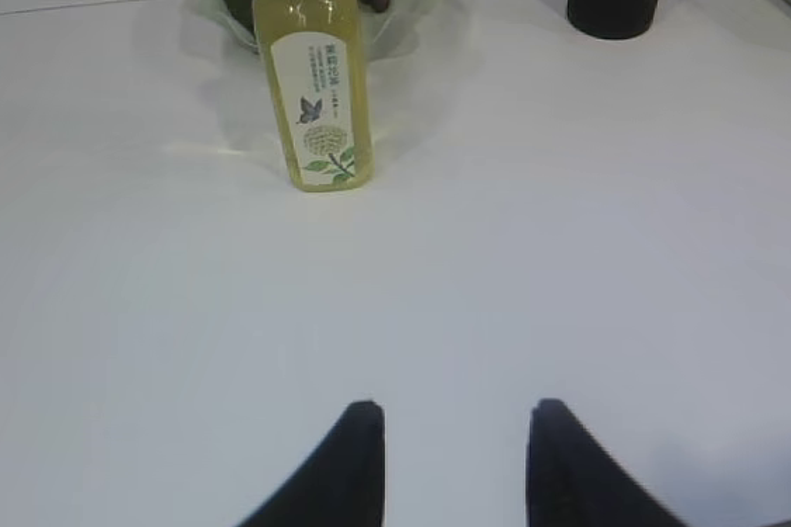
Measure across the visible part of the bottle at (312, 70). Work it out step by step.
Actual size ≈ 6.0 cm
Edge pixels: (267, 76), (366, 63)
Size in the image = √((366 − 267)² + (76 − 63)²) = 100 px
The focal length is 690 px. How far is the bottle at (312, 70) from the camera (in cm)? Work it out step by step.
Distance from the camera = focal length × actual size / size in the image = 690 × 6.0 / 100 = 41.4 cm
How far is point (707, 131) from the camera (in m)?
0.542
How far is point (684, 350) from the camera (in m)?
0.413
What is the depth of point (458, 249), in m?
0.460
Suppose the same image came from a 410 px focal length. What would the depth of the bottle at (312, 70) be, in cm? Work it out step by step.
Distance from the camera = focal length × actual size / size in the image = 410 × 6.0 / 100 = 24.6 cm
